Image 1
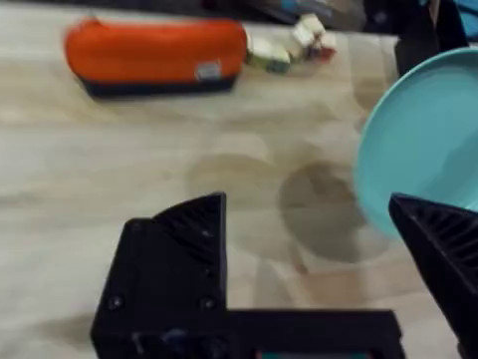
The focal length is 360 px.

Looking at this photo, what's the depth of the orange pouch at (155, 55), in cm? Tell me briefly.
Estimated at 44.1 cm.
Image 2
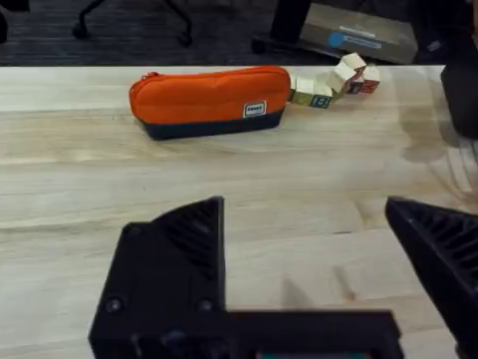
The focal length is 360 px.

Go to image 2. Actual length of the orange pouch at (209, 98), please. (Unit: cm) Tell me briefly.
Best guess, 23.1 cm.
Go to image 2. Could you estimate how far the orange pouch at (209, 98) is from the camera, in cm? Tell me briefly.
49.4 cm or so.
